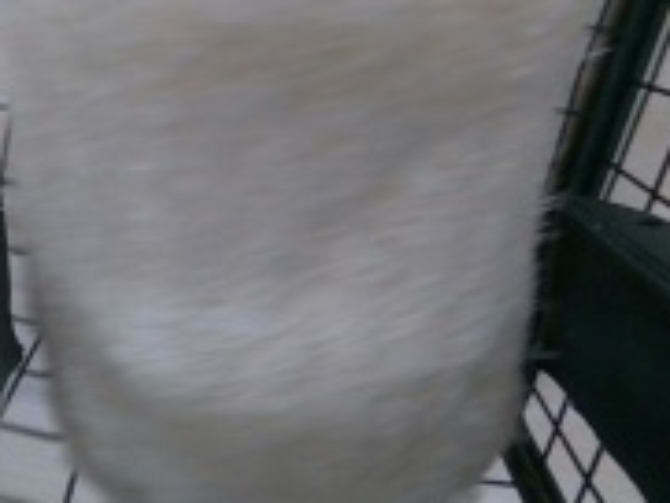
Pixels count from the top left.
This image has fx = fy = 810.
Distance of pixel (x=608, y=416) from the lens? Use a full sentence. Pixel (x=608, y=416) is at a depth of 92 millimetres.
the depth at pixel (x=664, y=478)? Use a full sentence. Looking through the camera, pixel (x=664, y=478) is about 85 millimetres away.
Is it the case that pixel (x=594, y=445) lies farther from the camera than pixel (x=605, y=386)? yes
